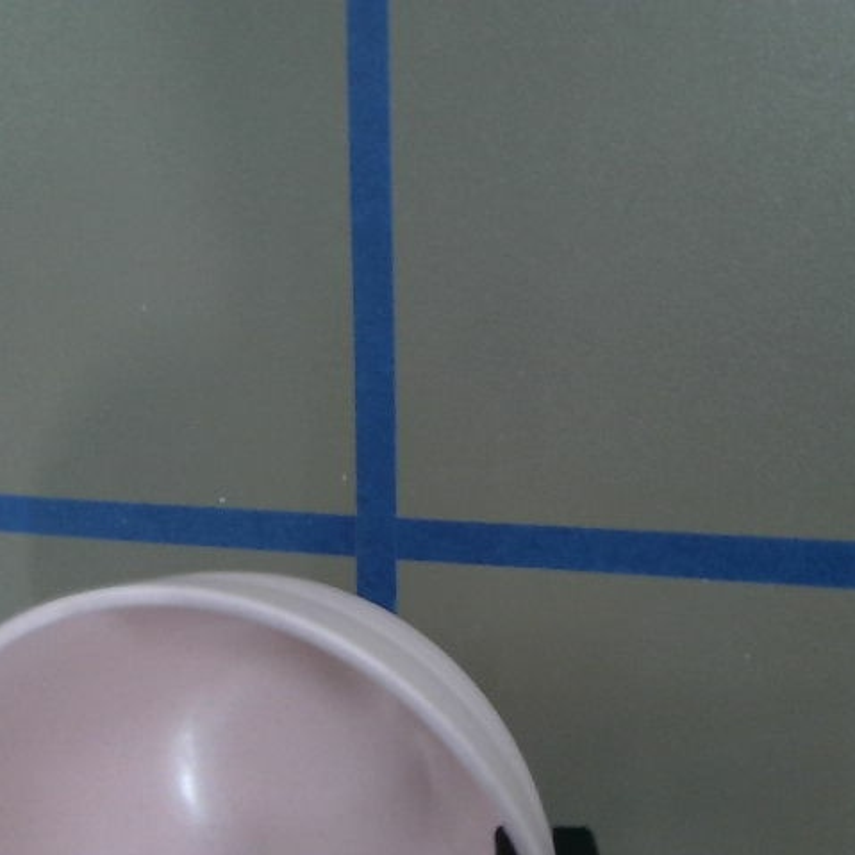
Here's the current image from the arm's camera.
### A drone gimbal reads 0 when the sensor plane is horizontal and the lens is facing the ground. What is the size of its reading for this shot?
16°

